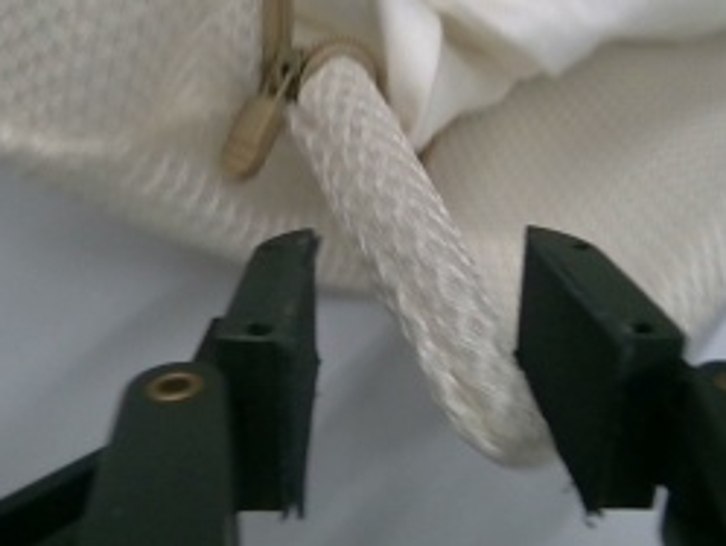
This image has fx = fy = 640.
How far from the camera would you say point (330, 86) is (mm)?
101
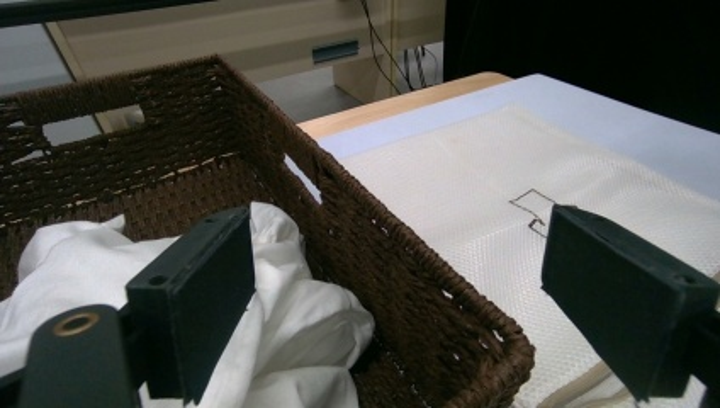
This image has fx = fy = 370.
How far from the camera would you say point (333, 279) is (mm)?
278
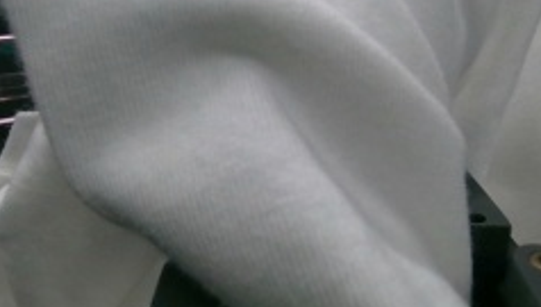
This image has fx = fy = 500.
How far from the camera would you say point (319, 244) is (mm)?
60
